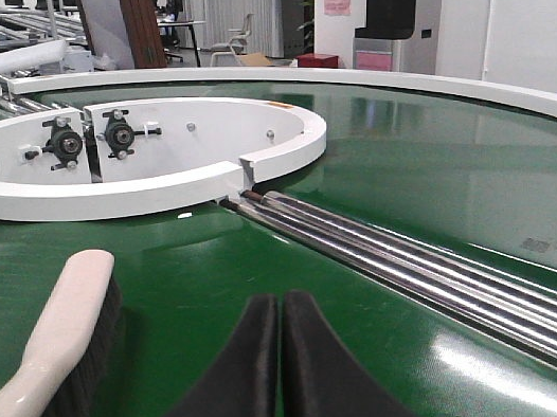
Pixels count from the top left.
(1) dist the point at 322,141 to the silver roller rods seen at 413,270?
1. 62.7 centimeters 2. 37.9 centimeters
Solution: 2
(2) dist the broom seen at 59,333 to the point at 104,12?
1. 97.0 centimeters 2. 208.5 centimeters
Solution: 2
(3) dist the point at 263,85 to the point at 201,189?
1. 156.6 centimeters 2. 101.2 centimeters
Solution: 2
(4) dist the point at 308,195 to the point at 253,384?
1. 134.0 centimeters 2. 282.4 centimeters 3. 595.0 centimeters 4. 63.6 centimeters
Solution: 4
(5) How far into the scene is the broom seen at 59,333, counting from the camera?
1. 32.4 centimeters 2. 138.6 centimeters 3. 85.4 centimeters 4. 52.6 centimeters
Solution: 1
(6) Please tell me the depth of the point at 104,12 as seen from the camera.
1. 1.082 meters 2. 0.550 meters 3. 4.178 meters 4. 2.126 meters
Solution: 4
